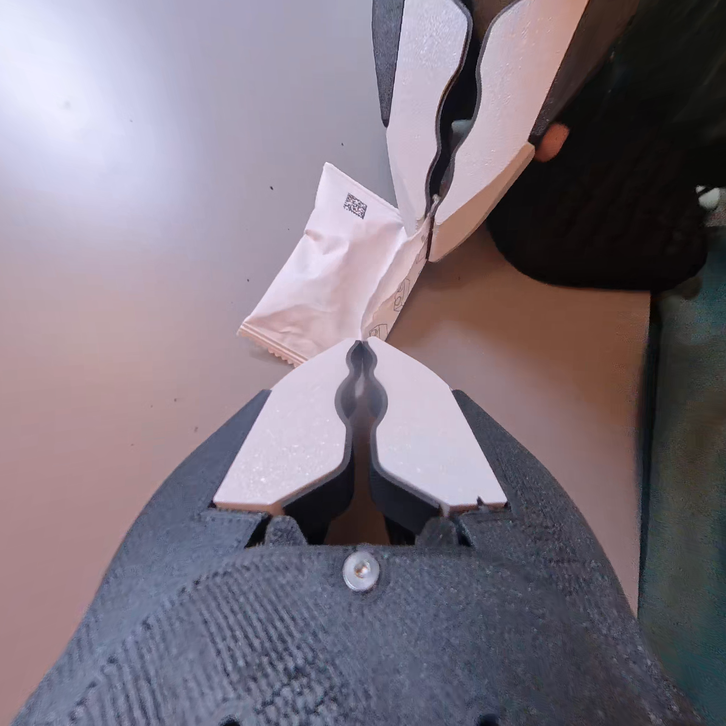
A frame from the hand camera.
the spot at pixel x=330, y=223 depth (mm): 153
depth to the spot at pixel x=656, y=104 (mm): 221
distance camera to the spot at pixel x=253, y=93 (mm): 157
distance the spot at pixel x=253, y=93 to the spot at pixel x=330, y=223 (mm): 80
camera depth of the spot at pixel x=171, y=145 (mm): 141
